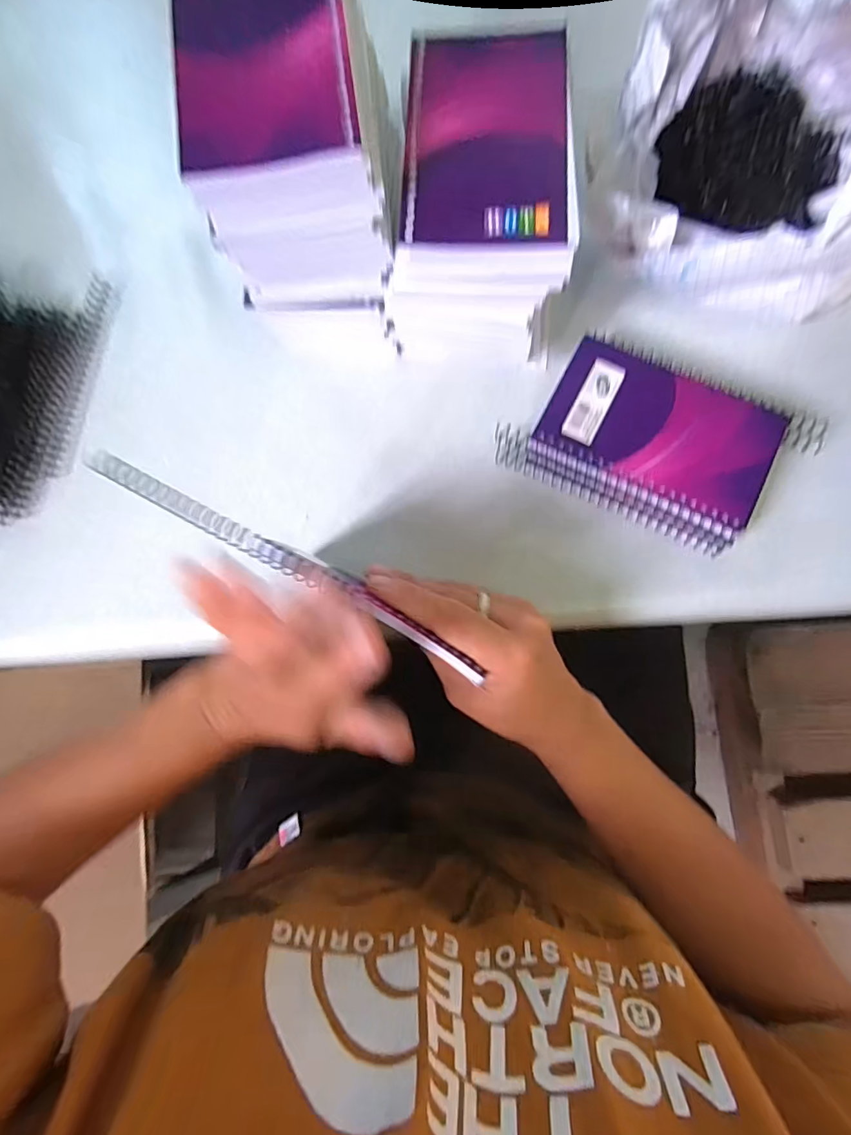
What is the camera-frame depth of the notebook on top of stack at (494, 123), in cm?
25.4
